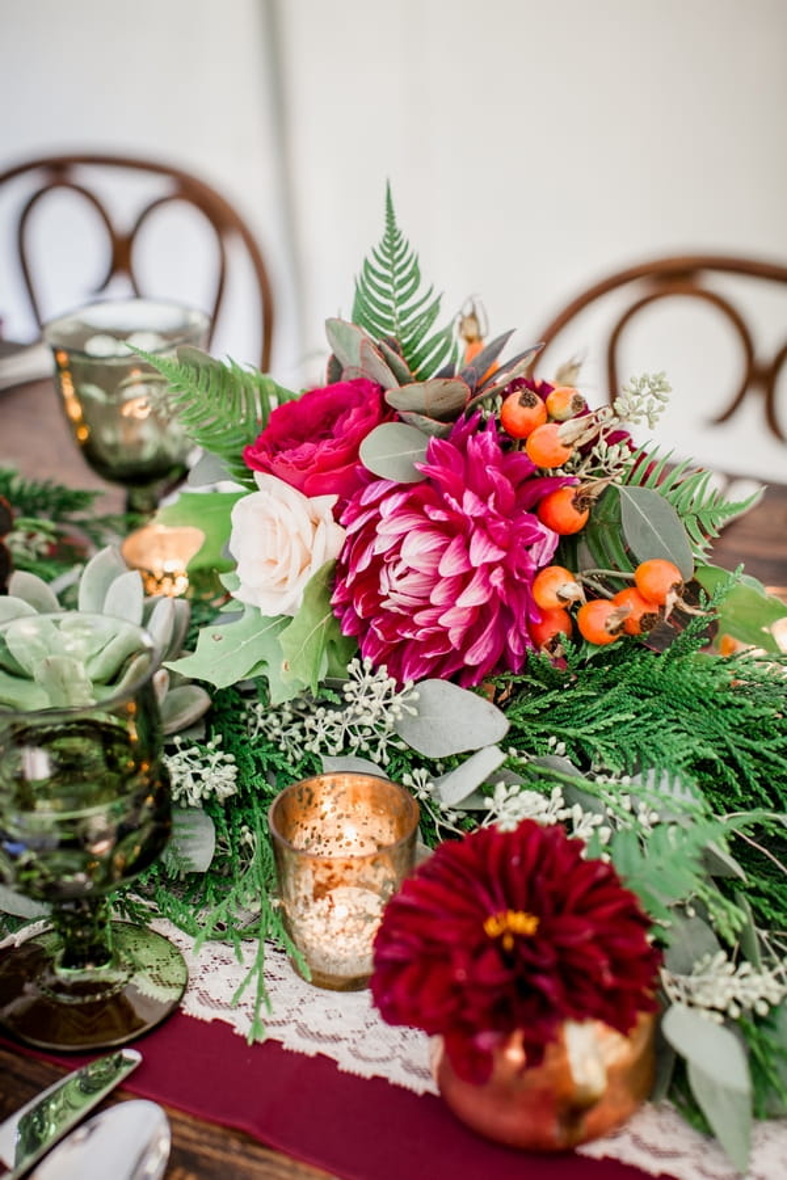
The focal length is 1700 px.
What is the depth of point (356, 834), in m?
0.663
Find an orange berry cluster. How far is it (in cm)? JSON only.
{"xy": [604, 610], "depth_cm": 66.0}
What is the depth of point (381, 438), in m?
0.672
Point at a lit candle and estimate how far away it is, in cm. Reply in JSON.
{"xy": [340, 867], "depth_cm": 60.6}
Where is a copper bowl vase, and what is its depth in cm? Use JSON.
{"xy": [558, 1087], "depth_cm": 54.0}
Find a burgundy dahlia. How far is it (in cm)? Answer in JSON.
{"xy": [510, 945], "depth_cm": 54.3}
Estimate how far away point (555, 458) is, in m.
0.663
